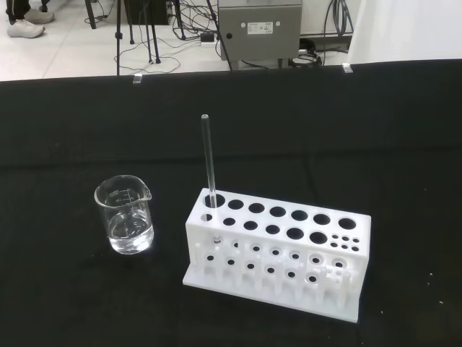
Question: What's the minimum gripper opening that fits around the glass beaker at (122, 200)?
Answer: The span of the glass beaker at (122, 200) from edge to edge is 6.1 centimetres.

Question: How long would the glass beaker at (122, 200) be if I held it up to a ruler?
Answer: The longest visible dimension of the glass beaker at (122, 200) is 11.2 centimetres.

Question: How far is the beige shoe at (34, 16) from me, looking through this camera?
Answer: Along the camera's viewing axis, the beige shoe at (34, 16) is 336.2 centimetres out.

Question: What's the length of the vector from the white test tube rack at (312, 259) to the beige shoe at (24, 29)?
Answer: The straight-line distance between the white test tube rack at (312, 259) and the beige shoe at (24, 29) is 321.3 centimetres.

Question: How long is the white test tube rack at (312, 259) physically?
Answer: Tip to tip, the white test tube rack at (312, 259) measures about 22.4 centimetres.

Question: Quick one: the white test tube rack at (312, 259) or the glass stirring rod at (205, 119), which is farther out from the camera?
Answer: Between the glass stirring rod at (205, 119) and the white test tube rack at (312, 259), the more distant from the lens is the white test tube rack.

